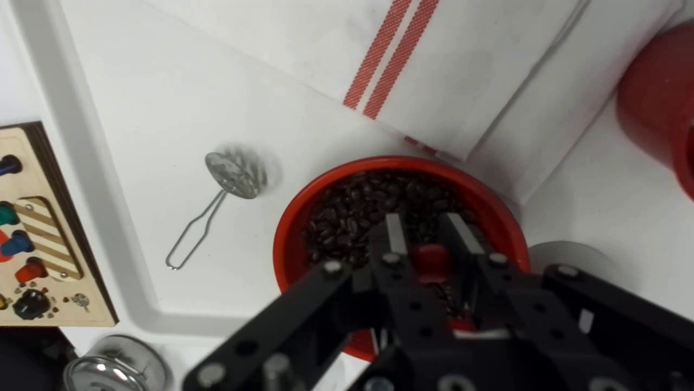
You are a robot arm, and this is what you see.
The front-to-back separation from the surface at column 309, row 331 back to the surface at column 152, row 272 is 27.3 cm.
The range from the camera to the surface at column 208, row 41 is 27.1 cm.
For the surface at column 612, row 266 versus the surface at column 488, row 65, the deeper object is the surface at column 612, row 266.
